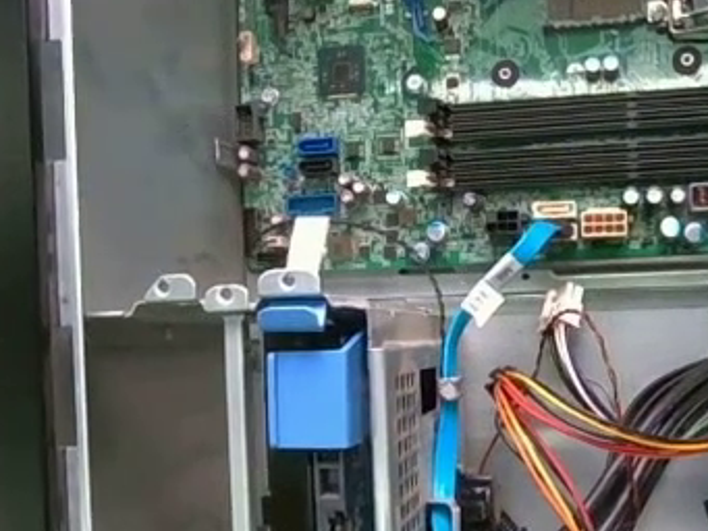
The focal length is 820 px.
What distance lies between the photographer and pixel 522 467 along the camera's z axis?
350 millimetres

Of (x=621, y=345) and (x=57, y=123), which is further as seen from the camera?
(x=621, y=345)

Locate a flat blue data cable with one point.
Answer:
(447,438)

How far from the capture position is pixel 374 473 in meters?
0.23

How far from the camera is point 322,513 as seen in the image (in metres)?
0.22

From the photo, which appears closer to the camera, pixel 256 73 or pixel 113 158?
pixel 113 158

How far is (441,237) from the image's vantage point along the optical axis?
347mm

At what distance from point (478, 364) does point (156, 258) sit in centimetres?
13.9

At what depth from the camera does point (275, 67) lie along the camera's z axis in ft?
1.26

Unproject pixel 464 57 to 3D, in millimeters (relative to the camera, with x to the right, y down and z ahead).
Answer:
(48, -89, 359)

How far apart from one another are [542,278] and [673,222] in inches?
2.38

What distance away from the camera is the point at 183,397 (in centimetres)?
33.1

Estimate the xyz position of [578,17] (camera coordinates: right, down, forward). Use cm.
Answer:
(9.4, -10.3, 34.3)

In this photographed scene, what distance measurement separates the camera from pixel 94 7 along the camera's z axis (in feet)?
0.98

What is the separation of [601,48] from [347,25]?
0.11 meters

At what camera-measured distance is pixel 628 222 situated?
33.0 centimetres

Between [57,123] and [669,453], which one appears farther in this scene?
[669,453]

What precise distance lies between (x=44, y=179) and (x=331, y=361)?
90 millimetres
